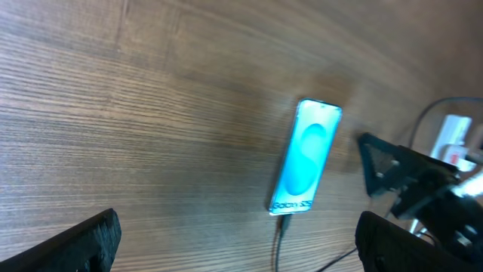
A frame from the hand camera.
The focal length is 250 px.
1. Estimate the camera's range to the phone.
0.283 m.
